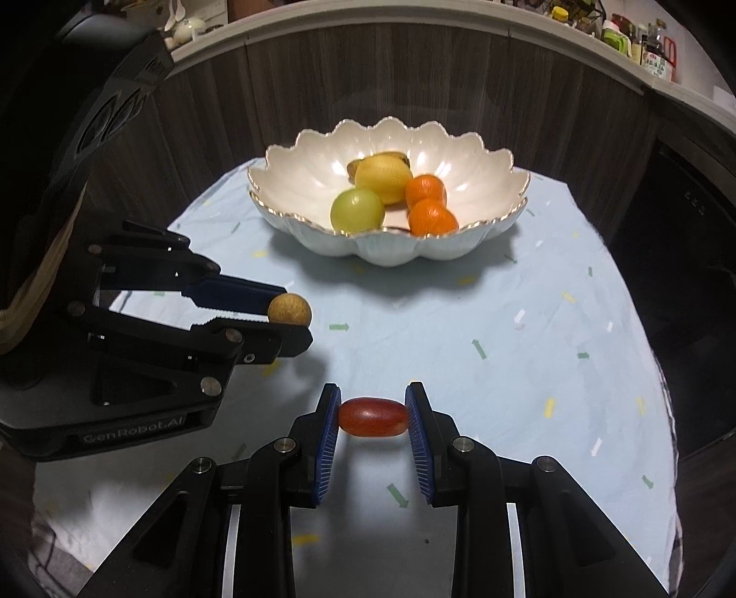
> So how much further back is the spot at pixel x=285, y=237 than the spot at pixel x=228, y=347, then, in cm?
Just about 17.7 centimeters.
> The spot at pixel x=276, y=176 is it farther from camera than the spot at pixel x=493, y=234?
yes
> Need to know the nearer one: the spot at pixel x=460, y=204 or the spot at pixel x=540, y=179.
That would be the spot at pixel x=460, y=204.
> What's the depth of the spot at pixel x=320, y=202 in this frame, in cm?
30.1 centimeters, roughly.
